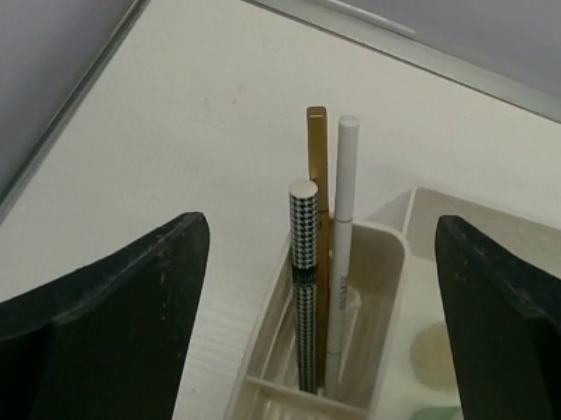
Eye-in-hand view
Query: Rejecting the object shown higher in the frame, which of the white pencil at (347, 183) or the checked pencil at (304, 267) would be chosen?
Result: The checked pencil
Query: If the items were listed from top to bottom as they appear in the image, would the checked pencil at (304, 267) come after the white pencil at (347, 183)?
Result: Yes
